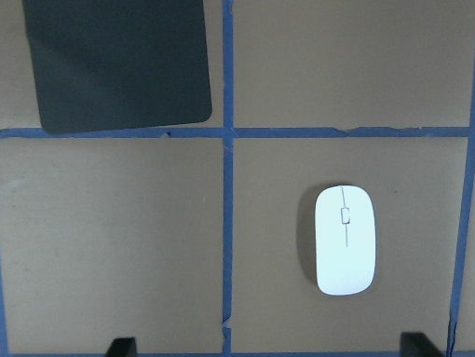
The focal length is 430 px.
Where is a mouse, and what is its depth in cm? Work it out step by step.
Position in the image: (345, 215)
Opposite edges: (344, 185), (347, 294)
Size in the image = sqrt((347 - 344)^2 + (294 - 185)^2) = 109 px
True size ≈ 11.1 cm
Distance = focal length * true size / size in the image = 430 * 11.1 / 109 = 43.8 cm
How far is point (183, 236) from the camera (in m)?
0.439
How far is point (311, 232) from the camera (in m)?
0.440
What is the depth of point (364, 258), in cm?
41.9
